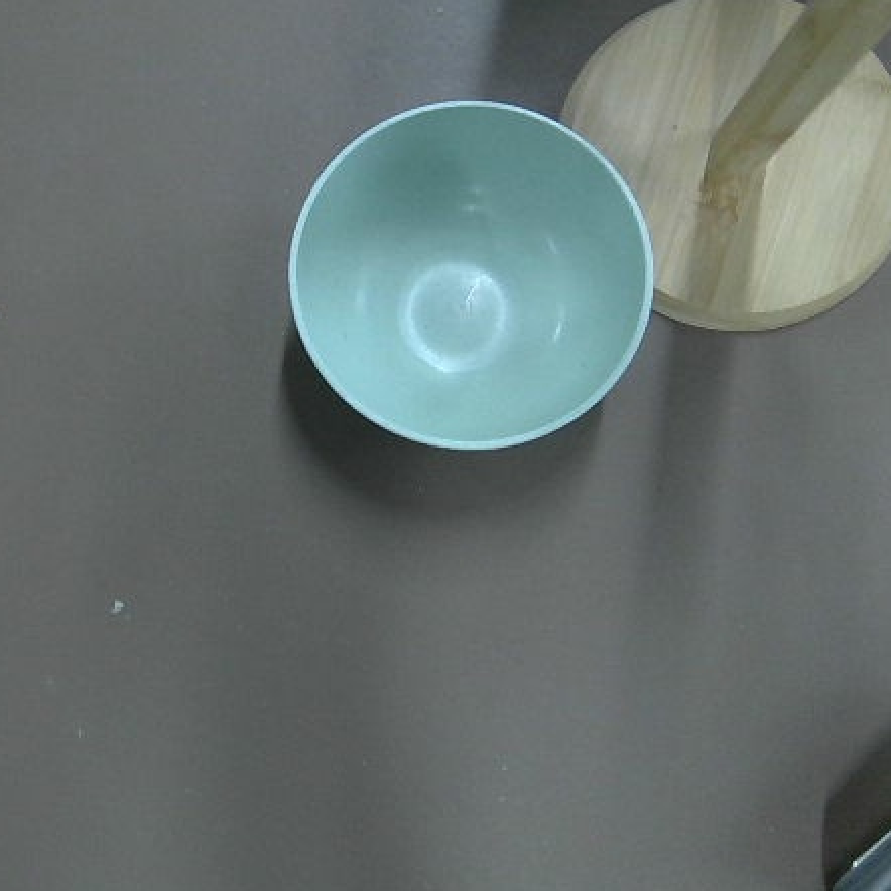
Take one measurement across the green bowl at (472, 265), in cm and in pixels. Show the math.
Physical size ≈ 13.4 cm
Edge pixels: (289, 275), (652, 275)
Size in the image = 652 − 289 = 363 px
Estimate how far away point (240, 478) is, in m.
0.395
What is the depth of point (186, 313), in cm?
40.8
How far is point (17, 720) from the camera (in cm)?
38.3
